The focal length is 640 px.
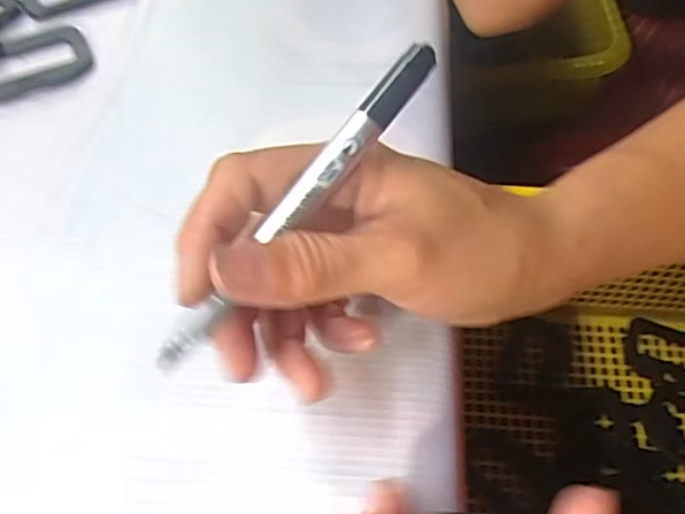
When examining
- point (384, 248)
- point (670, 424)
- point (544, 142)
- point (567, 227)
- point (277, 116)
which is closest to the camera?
point (384, 248)

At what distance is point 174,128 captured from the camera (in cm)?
32.0

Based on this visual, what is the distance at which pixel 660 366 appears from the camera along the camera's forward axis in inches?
16.33

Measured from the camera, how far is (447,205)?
0.194 metres

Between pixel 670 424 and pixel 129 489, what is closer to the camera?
pixel 129 489

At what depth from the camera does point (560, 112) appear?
59.5 centimetres

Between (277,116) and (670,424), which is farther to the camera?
(670,424)

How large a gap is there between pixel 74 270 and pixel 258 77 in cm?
13.5

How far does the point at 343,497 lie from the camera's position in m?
0.219

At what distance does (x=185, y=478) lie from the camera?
22.5cm

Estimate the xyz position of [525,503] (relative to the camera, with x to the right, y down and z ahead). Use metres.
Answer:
(0.111, 0.147, 0.372)

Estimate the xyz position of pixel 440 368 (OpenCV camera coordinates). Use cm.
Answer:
(3.9, 4.3, 24.3)

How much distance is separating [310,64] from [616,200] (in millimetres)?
180

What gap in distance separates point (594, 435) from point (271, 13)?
12.62 inches

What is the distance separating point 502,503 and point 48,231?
0.937ft

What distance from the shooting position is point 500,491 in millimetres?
376

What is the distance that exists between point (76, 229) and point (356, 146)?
0.153 meters

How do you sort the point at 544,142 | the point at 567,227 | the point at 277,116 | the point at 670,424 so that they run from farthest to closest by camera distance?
the point at 544,142 → the point at 670,424 → the point at 277,116 → the point at 567,227

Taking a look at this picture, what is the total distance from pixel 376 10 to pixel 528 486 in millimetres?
291

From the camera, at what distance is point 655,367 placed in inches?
16.34

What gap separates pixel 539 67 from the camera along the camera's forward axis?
0.537 metres

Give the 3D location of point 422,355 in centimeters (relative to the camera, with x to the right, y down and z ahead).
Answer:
(3.2, 3.8, 24.5)

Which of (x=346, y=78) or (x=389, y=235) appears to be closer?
(x=389, y=235)
